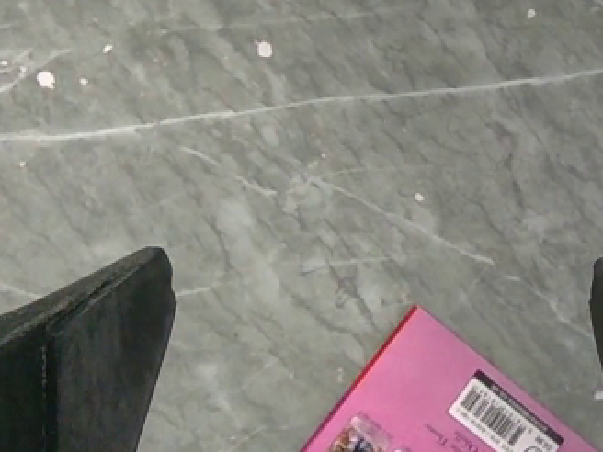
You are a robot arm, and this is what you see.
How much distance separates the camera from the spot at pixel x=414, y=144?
0.333 meters
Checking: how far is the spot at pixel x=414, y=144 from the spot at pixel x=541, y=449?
0.151 meters
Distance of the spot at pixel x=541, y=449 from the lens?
0.323 meters
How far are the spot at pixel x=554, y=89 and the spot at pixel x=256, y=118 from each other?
0.144 meters
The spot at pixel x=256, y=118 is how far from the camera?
0.330 meters
